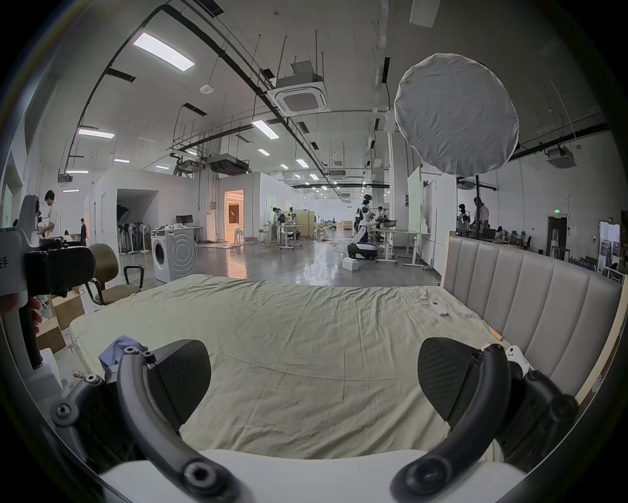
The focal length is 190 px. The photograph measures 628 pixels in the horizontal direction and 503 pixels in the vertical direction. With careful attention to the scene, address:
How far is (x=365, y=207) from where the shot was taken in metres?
4.230

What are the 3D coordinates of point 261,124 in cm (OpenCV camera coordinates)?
(-132.3, -321.6, 386.0)

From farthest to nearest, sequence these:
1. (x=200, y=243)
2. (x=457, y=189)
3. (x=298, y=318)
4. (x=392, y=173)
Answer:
(x=200, y=243), (x=392, y=173), (x=457, y=189), (x=298, y=318)

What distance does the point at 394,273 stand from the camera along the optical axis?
124.08 inches

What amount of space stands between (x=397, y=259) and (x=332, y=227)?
12.257ft

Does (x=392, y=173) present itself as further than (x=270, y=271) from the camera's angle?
Yes

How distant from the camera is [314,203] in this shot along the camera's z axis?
773.6 cm

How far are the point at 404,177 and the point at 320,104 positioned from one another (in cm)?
380.5

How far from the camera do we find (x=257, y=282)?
4.110 ft

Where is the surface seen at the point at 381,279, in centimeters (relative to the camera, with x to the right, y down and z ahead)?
(107.2, 44.8, 282.5)

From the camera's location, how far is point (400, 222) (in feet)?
17.913

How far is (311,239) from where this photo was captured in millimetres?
7650

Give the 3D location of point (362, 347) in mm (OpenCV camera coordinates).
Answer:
(166, 332, 574)

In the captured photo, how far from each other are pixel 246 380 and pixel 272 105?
484.8 cm

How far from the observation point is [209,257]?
4610mm

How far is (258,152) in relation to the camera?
739.0 cm

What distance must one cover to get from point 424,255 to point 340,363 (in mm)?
4027

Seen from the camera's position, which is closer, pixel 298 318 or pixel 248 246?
pixel 298 318

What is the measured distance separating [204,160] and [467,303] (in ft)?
28.171

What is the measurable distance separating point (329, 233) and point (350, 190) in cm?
203.4

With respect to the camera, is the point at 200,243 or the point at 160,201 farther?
the point at 200,243

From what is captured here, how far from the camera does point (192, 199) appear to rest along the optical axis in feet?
22.298

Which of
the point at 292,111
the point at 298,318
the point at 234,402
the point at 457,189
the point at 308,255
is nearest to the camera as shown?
the point at 234,402
